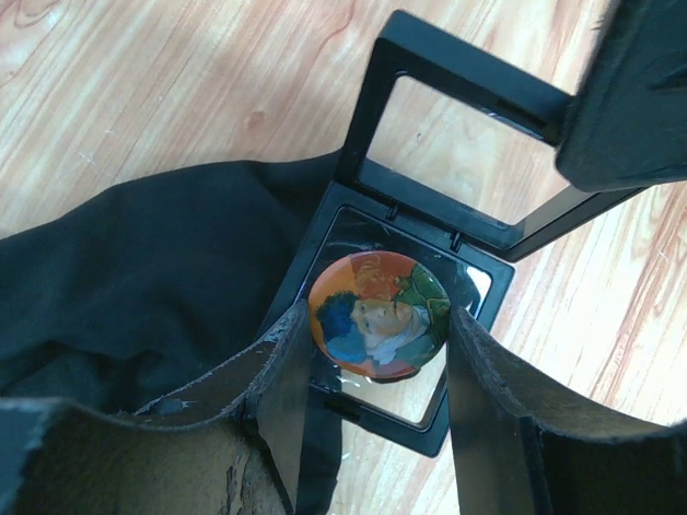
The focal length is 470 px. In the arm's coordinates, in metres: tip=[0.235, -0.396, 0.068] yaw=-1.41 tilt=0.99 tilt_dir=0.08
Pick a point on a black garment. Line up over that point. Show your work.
Black garment: pixel (99, 307)
Where the gripper would land: (381, 315)
Error right in the picture ≈ -0.081 m
Error up in the picture ≈ 0.002 m
Picture right, in the arm's axes = (cos(yaw), sin(yaw)) = (cos(-1.41), sin(-1.41)) = (0.160, -0.987)
Picture up, in the arm's axes = (-sin(yaw), cos(yaw)) = (0.987, 0.160)
Move = error right × picture right + error up × picture up = -0.081 × (0.160, -0.987) + 0.002 × (0.987, 0.160) = (-0.011, 0.080) m
Goal = tip + move = (0.235, -0.396) + (-0.011, 0.080) = (0.224, -0.316) m
Distance to move = √((-0.011)² + 0.080²) = 0.081 m
Lined up to begin with (within 0.02 m)? 0.081 ≥ 0.02, so no
